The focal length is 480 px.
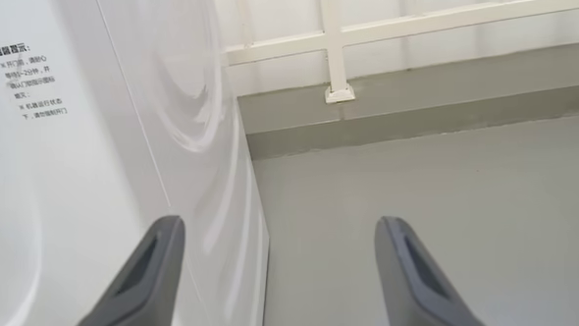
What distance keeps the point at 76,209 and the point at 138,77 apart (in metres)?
0.106

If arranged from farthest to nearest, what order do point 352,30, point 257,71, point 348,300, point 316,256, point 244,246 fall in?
point 257,71, point 352,30, point 316,256, point 348,300, point 244,246

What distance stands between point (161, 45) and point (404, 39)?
0.898m

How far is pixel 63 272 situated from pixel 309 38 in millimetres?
825

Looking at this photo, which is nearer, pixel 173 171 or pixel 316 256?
pixel 173 171

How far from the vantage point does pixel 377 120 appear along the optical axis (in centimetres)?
107.6

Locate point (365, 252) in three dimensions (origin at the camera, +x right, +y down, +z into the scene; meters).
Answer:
(0.126, 0.148, 0.809)

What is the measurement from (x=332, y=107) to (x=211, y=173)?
0.646 m

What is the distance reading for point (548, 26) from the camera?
117.8cm

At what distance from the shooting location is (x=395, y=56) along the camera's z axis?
3.979ft

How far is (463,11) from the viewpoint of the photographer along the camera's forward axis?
3.428ft

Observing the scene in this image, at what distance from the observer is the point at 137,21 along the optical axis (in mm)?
361

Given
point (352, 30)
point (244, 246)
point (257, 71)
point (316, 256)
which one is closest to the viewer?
point (244, 246)

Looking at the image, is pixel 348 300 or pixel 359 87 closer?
pixel 348 300

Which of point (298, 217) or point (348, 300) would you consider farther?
point (298, 217)

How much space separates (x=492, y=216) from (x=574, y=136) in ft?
1.034

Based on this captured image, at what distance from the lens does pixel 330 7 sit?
103.4 centimetres

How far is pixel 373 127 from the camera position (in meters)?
1.082

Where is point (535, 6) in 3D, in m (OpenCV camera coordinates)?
(0.531, -0.338, 1.050)

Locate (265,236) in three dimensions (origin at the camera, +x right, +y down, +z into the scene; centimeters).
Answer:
(-4.0, 12.4, 82.5)

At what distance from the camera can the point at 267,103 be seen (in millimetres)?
1209

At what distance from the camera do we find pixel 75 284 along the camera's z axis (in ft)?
1.169

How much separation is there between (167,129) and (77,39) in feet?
0.453
